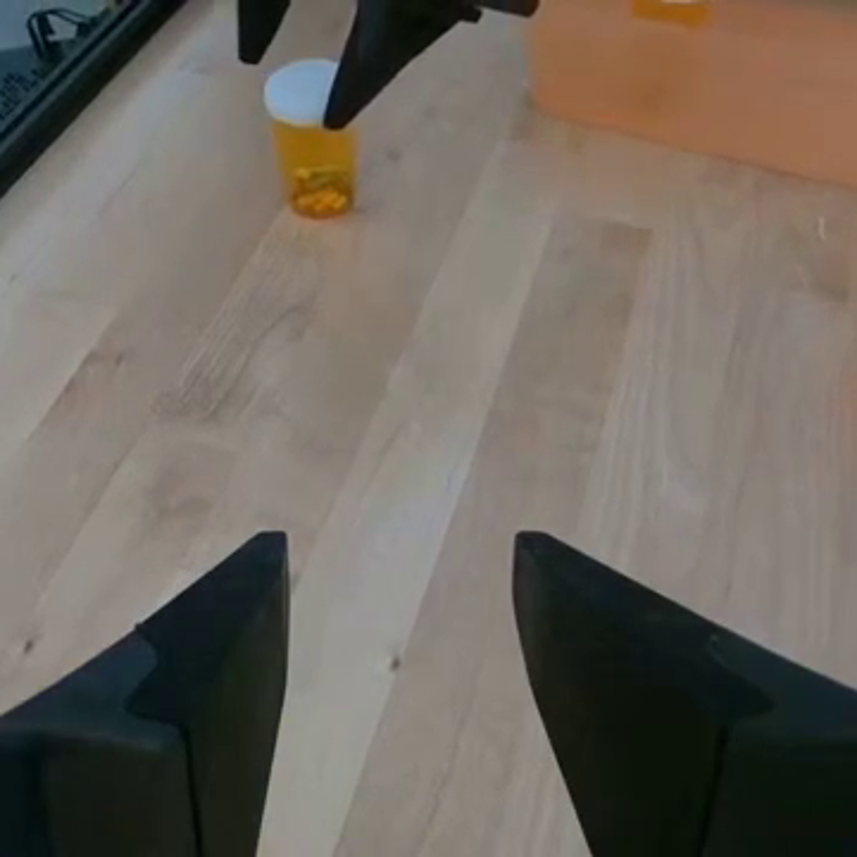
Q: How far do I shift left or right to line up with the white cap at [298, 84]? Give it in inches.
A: left 1.1 in
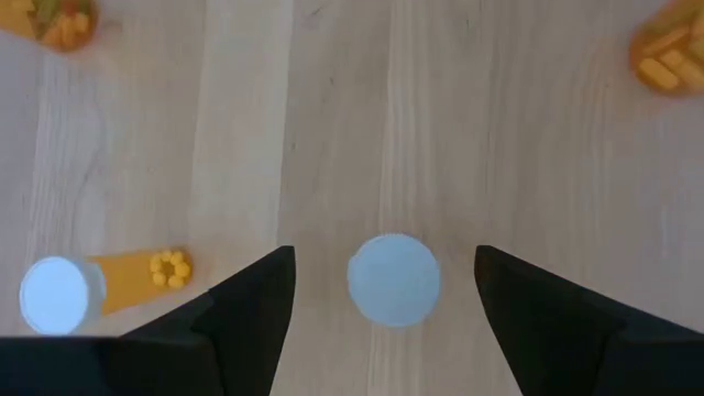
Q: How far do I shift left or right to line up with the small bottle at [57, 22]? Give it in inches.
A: left 6.2 in
